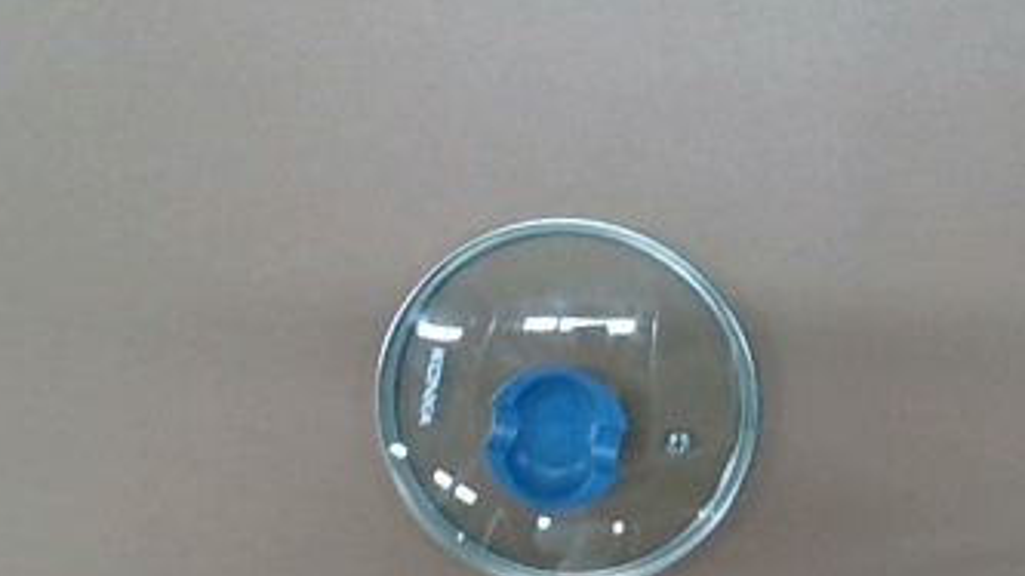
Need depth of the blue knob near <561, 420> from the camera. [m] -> Its depth is about 0.495 metres.
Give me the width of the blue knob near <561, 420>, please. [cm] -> Just about 5.4 centimetres.
